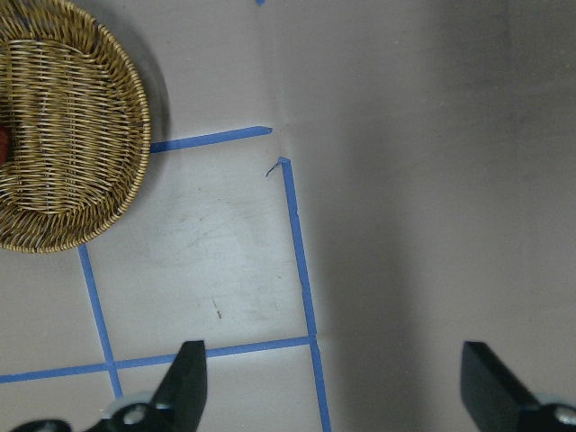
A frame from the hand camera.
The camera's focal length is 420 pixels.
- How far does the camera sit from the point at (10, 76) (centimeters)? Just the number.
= 42.5
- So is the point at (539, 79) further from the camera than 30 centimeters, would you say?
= yes
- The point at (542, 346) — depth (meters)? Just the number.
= 0.461
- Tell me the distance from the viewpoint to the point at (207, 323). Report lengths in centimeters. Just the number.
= 46.9
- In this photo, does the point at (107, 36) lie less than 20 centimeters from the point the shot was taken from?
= no
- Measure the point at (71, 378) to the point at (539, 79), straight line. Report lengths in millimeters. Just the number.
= 607
